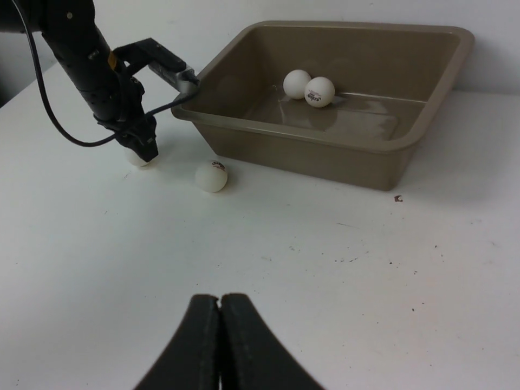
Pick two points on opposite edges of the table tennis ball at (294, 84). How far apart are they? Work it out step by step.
Physical size ≈ 4.0 cm
Opposite edges: (290, 97), (301, 70)
Apparent size = sqrt((301 - 290)^2 + (97 - 70)^2) = 29 px
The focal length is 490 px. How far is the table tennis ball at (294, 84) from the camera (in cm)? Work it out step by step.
Distance from the camera = focal length * physical size / apparent size = 490 * 4.0 / 29 = 67.6 cm
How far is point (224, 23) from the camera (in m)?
0.772
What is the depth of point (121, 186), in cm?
68.7
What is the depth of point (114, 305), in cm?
53.9
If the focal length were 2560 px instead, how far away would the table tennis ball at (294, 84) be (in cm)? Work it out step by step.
Distance from the camera = focal length * physical size / apparent size = 2560 * 4.0 / 29 = 353.1 cm
